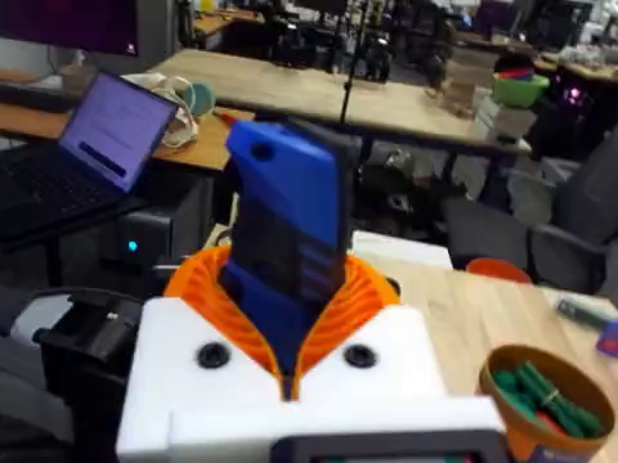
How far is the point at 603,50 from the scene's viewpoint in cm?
437.0

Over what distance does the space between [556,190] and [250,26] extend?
3.117 m

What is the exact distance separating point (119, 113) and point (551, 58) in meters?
4.801

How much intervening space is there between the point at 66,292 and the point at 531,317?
780 mm

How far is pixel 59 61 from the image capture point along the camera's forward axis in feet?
6.151

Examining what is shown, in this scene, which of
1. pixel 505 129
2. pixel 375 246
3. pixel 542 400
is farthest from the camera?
pixel 505 129

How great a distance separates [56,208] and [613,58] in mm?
4941

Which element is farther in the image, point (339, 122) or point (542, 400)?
point (339, 122)

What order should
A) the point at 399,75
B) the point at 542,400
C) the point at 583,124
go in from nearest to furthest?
the point at 542,400, the point at 583,124, the point at 399,75

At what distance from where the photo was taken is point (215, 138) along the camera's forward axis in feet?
5.136

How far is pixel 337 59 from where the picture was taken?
4.002m

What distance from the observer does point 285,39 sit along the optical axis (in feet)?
9.020

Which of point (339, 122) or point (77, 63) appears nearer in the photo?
point (77, 63)

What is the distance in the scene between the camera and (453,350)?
2.455 ft

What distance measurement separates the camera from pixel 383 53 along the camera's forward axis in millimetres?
2801

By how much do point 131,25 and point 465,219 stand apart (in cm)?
141.0

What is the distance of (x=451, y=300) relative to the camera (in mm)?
866

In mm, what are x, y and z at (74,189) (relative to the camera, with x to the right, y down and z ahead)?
(-440, -78, 850)

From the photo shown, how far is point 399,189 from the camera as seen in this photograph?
2771 mm

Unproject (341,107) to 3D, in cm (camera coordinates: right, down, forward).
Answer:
(15.3, -59.5, 225.9)

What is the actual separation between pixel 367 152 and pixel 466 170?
29.97 inches

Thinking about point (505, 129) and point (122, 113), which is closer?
point (122, 113)

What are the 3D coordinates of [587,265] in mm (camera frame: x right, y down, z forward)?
(872, 107, 1552)
